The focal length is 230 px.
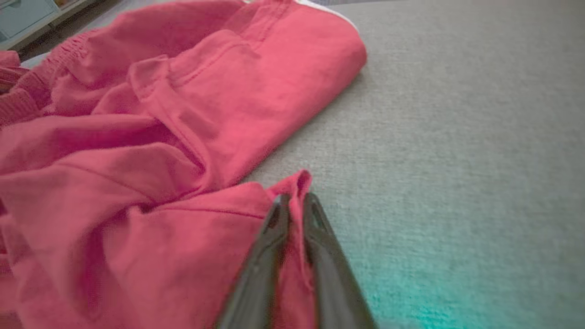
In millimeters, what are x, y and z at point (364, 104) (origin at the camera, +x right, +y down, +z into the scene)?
(43, -47, 135)

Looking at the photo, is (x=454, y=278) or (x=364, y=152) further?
(x=364, y=152)

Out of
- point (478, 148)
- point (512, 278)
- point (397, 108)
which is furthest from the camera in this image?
point (397, 108)

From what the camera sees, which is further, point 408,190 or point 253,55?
point 253,55

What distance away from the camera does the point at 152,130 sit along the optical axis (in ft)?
0.40

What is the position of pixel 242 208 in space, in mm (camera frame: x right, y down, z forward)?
(-21, 11, 95)

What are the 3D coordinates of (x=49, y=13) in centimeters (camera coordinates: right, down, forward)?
(-174.2, -121.4, 147.8)

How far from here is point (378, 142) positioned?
0.387ft

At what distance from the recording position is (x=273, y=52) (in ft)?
0.47

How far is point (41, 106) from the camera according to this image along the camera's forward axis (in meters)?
0.14

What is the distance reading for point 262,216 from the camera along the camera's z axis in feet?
0.32

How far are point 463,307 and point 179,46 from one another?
0.21 meters

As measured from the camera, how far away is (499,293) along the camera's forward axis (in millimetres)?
78

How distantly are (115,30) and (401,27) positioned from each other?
211mm

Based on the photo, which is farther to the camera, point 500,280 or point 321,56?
point 321,56

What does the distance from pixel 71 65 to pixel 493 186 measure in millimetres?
243

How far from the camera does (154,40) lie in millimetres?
145

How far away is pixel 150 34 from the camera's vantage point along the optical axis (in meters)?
0.14

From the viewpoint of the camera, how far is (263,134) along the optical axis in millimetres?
118

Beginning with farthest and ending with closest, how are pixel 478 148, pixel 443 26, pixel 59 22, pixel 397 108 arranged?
pixel 59 22 > pixel 443 26 > pixel 397 108 > pixel 478 148

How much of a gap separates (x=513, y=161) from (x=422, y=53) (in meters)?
0.10

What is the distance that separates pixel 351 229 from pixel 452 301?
4.3cm

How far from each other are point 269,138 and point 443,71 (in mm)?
123
